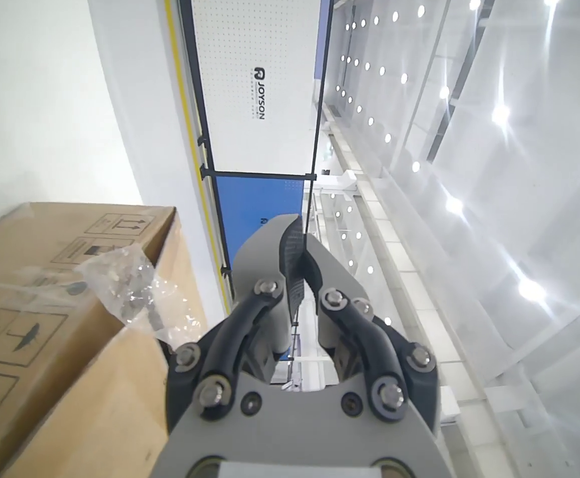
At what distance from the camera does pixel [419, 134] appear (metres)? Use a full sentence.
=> Pixel [419, 134] lies at roughly 8.9 m from the camera.
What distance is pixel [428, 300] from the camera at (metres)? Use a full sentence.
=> Along the camera's viewing axis, pixel [428, 300] is 8.1 m out.
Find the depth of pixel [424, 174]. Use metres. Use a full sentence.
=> From the viewpoint of this photo, pixel [424, 174] is 9.1 m away.
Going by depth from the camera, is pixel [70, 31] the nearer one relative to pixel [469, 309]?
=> Yes.
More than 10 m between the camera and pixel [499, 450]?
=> No.
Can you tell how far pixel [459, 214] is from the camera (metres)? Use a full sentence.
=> The distance from the camera to pixel [459, 214] comes out to 7.7 m.
